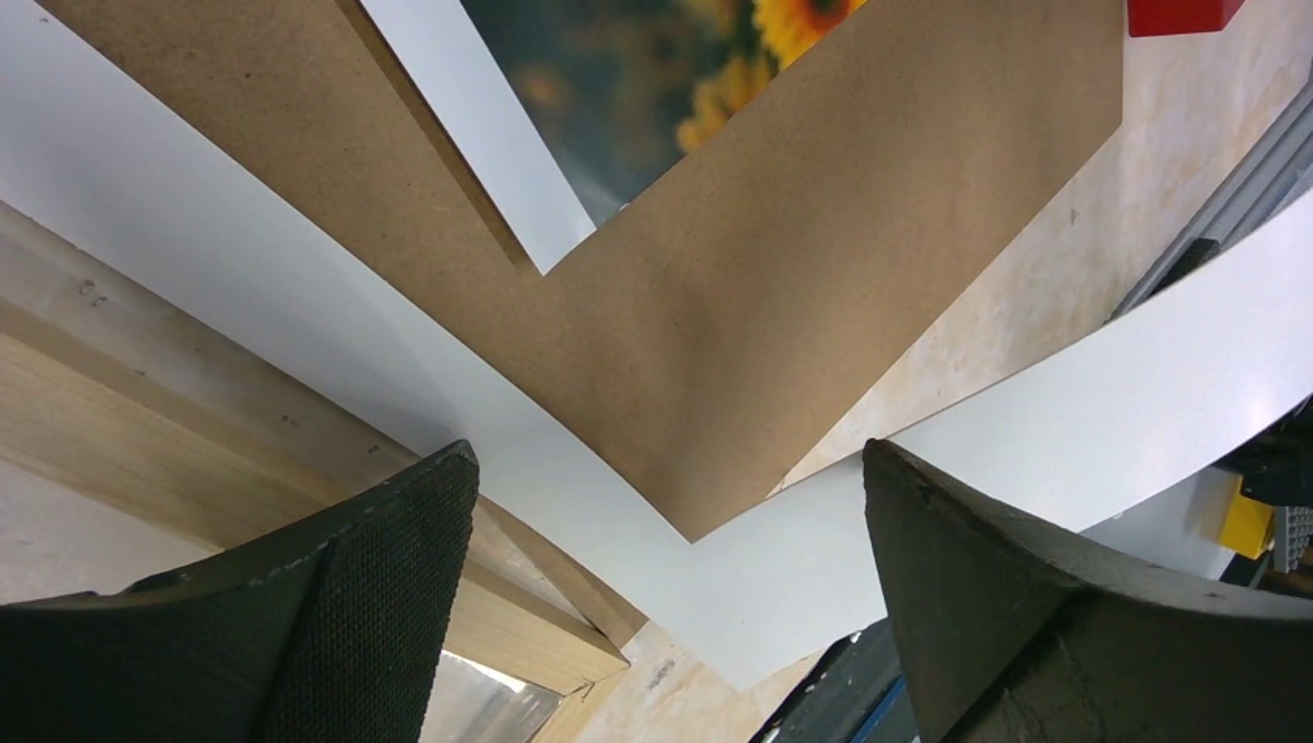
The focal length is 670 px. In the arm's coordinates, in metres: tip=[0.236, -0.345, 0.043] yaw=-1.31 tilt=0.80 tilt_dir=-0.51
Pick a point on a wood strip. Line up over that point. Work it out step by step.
Wood strip: at (102, 432)
Where the gripper would land: (599, 416)
Error right in the image ≈ -0.095 m
Error up in the image ≈ 0.023 m, ignoring height (the point only appears below the landing spot because of the viewpoint)
Image right, in the arm's axes = (cos(yaw), sin(yaw)) = (cos(-1.31), sin(-1.31)) = (0.258, -0.966)
Image up, in the arm's axes = (-sin(yaw), cos(yaw)) = (0.966, 0.258)
Move = error right × image right + error up × image up = -0.095 × (0.258, -0.966) + 0.023 × (0.966, 0.258) = (-0.002, 0.098) m
Target = tip + move = (0.236, -0.345) + (-0.002, 0.098) = (0.234, -0.247) m
Length of the move = √((-0.002)² + 0.098²) = 0.098 m
Lined up before moving (within 0.02 m)? 0.098 ≥ 0.02, so no
